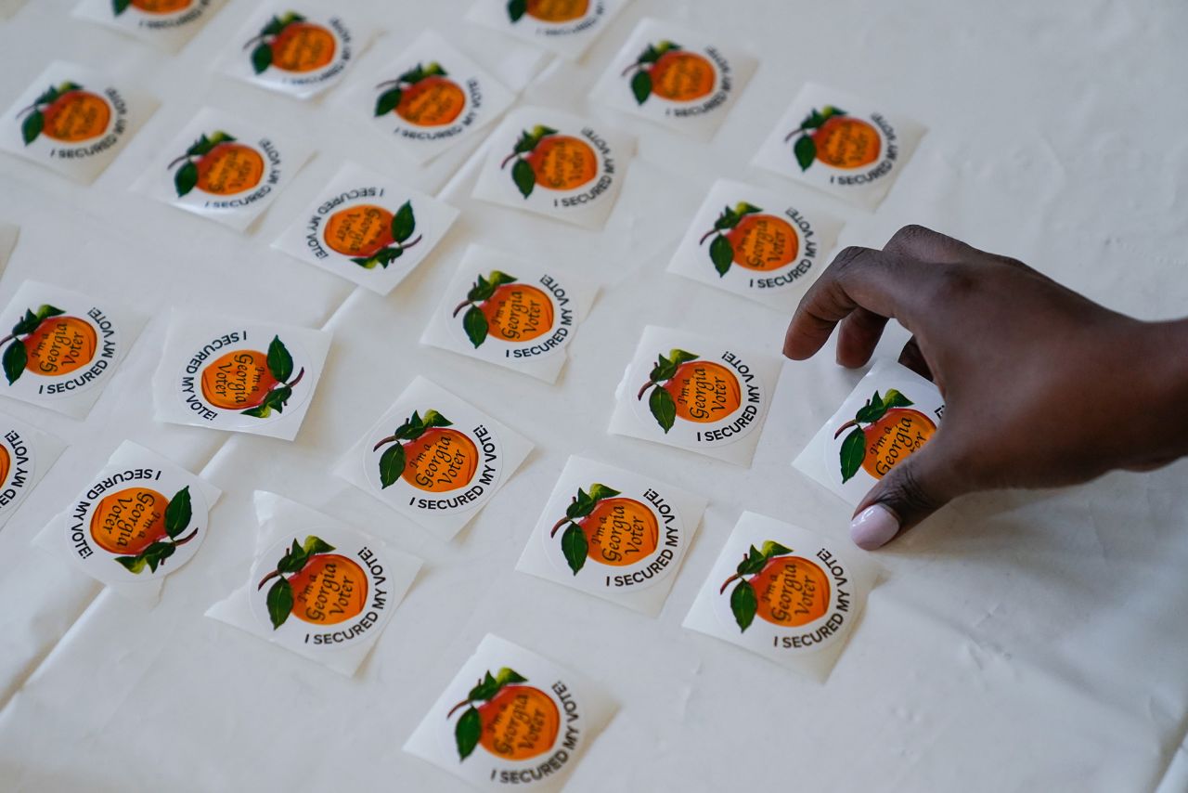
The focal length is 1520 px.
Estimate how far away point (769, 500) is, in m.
0.54
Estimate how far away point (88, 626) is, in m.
0.52
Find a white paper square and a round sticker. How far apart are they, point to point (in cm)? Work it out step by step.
White paper square: pixel (318, 586), depth ≈ 52.0 cm
Round sticker: pixel (615, 538), depth ≈ 52.8 cm
Difference in the image plane ≈ 10.3 cm
Depth difference = 52.8 - 52.0 = 0.8 cm
Straight-line distance = √(difference in the image plane² + depth difference²) = √(10.3² + 0.8²) = 10.3 cm
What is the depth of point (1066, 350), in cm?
46.4
